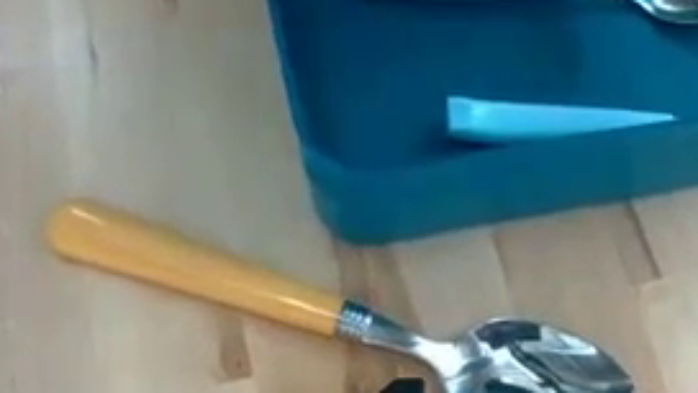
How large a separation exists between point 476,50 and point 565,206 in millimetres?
74

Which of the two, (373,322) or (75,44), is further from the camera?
(75,44)

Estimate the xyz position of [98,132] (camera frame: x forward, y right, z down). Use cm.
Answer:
(30.3, -8.2, -2.0)

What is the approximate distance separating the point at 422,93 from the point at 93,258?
126 millimetres

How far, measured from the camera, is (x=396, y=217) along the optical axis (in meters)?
0.264

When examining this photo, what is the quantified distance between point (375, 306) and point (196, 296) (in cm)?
5.7

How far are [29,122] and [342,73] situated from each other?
0.106 metres

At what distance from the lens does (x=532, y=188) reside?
0.267m

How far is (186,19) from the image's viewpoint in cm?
32.6

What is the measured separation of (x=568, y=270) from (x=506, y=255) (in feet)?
0.074

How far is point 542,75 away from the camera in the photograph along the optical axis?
32.1 cm

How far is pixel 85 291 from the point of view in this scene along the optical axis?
0.278 m

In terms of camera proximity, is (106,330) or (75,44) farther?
(75,44)

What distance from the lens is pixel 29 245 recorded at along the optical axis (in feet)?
0.932

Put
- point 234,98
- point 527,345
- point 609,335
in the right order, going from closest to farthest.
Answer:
point 527,345
point 609,335
point 234,98

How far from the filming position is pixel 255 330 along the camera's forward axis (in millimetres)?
274

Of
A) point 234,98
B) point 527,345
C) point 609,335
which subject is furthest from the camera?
point 234,98

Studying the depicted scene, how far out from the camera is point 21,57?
1.034 feet

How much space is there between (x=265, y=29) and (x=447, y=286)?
119mm

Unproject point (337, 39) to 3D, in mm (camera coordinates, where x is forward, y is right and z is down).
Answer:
(325, -3, -58)

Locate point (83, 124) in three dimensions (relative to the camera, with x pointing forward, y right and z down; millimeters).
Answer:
(304, -87, -23)

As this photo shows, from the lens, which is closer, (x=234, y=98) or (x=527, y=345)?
(x=527, y=345)

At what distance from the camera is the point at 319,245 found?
287 mm
